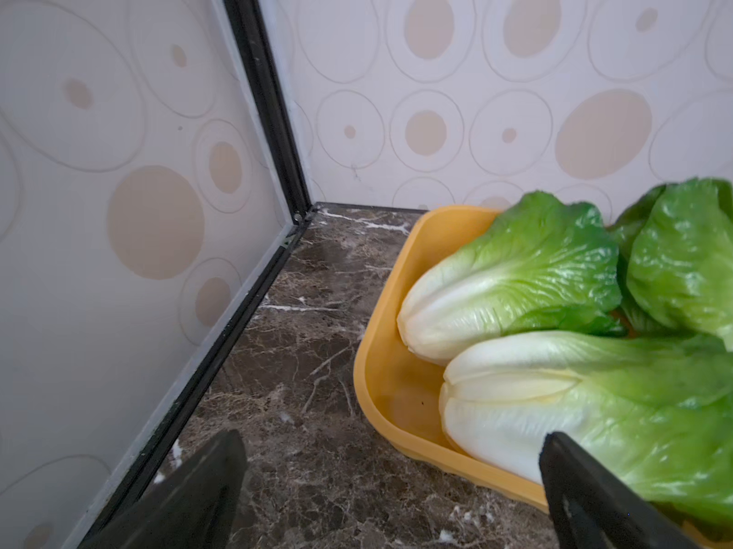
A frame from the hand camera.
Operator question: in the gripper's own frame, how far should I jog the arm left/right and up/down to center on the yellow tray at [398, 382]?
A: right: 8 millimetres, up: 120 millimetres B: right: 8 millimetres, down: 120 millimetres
B
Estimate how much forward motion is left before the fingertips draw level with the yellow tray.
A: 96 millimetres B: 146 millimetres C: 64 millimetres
B
